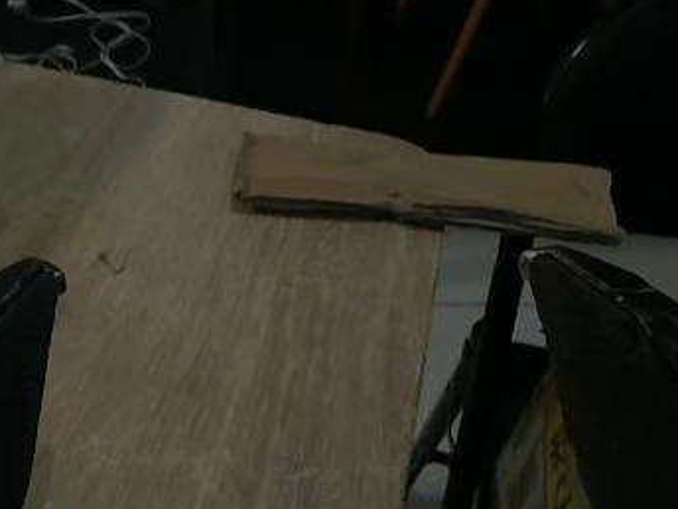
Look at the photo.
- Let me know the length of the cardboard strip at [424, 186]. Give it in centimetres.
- It measures roughly 14.5 cm.
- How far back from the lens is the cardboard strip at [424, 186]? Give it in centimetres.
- Roughly 31.3 cm from the viewpoint.
